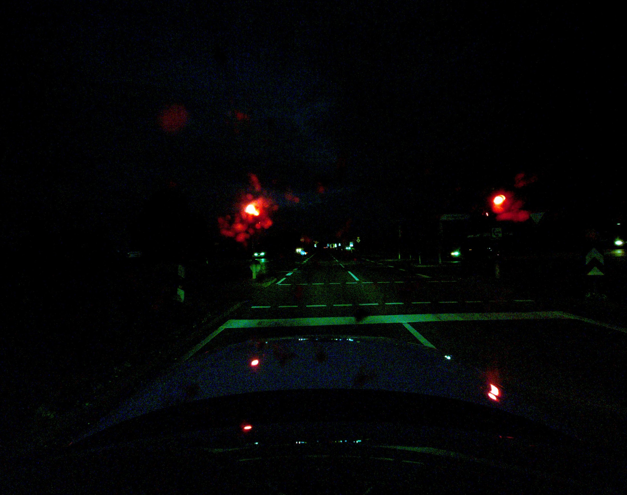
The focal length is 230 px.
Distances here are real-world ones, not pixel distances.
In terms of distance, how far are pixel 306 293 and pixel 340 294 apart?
1145 mm

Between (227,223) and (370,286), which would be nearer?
(370,286)

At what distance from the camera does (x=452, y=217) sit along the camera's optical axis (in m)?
17.6

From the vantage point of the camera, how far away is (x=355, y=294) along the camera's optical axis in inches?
296

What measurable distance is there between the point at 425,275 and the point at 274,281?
7.61 metres

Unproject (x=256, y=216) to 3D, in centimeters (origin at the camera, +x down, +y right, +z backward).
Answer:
(-137, -291, -1111)

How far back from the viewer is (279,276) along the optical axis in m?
12.6

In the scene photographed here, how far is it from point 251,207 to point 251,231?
1.07 metres

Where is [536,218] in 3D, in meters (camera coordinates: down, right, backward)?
(-1.18, 9.55, -10.27)

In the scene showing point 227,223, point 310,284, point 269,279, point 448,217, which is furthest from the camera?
point 227,223

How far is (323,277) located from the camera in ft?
39.4

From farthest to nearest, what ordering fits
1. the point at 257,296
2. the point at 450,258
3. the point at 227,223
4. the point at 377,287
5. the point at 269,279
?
the point at 227,223, the point at 450,258, the point at 269,279, the point at 377,287, the point at 257,296

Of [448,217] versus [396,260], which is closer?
[448,217]

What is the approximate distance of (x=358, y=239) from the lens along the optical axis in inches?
1805

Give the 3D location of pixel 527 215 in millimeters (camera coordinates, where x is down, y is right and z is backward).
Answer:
(-1335, 9273, -10355)

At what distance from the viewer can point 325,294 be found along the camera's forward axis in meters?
7.48

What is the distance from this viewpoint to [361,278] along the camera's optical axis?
1110 cm

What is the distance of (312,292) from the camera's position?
7879 mm

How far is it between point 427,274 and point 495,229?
369 centimetres

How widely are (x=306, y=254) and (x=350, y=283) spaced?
29.8m

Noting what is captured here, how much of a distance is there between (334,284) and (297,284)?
1.51m

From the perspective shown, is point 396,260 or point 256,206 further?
point 396,260

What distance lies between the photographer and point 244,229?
35.8 feet
